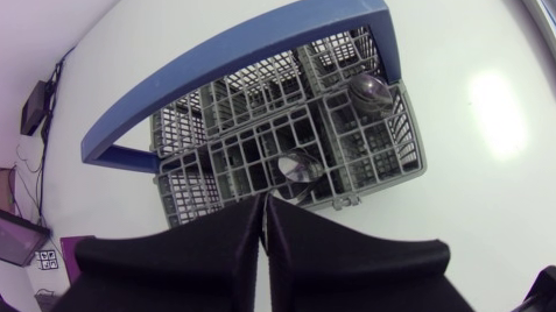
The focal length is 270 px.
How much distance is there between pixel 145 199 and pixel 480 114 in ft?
1.622

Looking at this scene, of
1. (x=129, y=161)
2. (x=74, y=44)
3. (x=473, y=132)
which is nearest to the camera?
(x=129, y=161)

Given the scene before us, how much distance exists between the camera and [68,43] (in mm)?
571

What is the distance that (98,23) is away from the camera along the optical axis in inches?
21.59

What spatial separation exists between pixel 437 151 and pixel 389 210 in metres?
0.082

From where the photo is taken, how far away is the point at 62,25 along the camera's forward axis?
0.494m

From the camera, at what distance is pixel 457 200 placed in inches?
9.38

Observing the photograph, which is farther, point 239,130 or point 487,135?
point 487,135

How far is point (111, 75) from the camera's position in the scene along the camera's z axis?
479mm

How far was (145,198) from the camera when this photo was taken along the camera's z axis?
15.80 inches

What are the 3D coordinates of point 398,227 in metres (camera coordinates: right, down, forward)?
(0.130, 0.080, 0.262)

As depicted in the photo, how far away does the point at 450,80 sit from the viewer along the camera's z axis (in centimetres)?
24.7

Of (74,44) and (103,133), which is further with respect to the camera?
(74,44)

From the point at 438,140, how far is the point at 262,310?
29.9cm

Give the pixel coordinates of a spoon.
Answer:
(301,167)

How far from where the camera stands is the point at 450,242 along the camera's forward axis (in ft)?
0.776

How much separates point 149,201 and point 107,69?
1.100 feet

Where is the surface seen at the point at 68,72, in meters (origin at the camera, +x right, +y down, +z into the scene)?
(-0.643, -0.240, 0.595)
